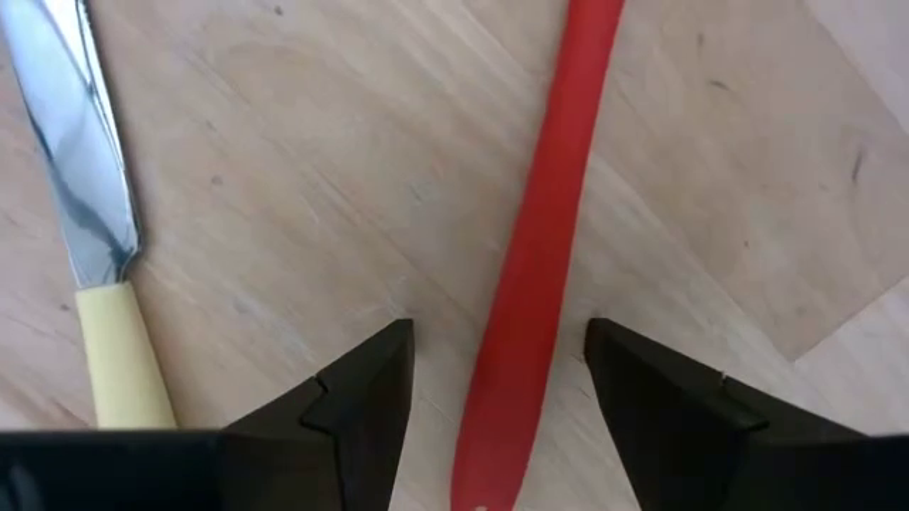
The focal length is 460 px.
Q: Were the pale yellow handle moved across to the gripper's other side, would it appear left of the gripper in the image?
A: no
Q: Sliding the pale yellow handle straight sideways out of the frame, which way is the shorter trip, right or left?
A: left
